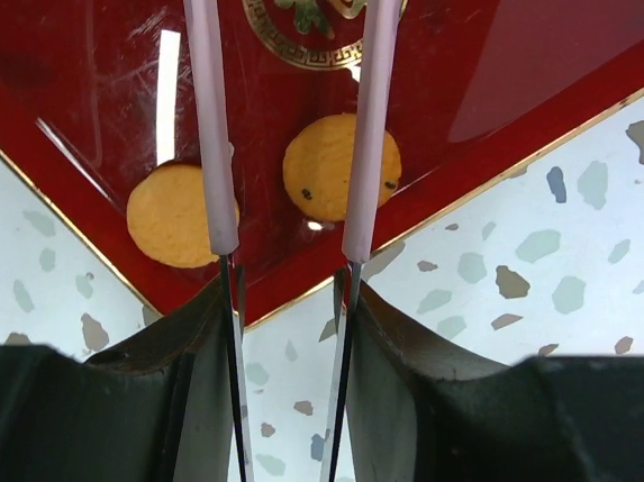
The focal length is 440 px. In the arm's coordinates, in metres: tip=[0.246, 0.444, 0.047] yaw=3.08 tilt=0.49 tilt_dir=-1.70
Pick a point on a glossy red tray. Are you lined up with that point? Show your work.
Glossy red tray: pixel (520, 36)
Spot straight below the gripper: (287, 236)
Gap right in the image ≈ 0.081 m
Gap up in the image ≈ 0.074 m
Image right, in the arm's axes = (cos(yaw), sin(yaw)) = (cos(3.08), sin(3.08)) = (-0.998, 0.062)
Image up, in the arm's axes = (-sin(yaw), cos(yaw)) = (-0.062, -0.998)
Move = gap right × image right + gap up × image up = 0.081 × (-0.998, 0.062) + 0.074 × (-0.062, -0.998) = (-0.085, -0.069) m
Goal = tip + move = (0.246, 0.444) + (-0.085, -0.069) = (0.161, 0.375) m
Length of the move = √((-0.085)² + (-0.069)²) = 0.109 m
Lined up (within 0.02 m)? 0.109 ≥ 0.02, so no
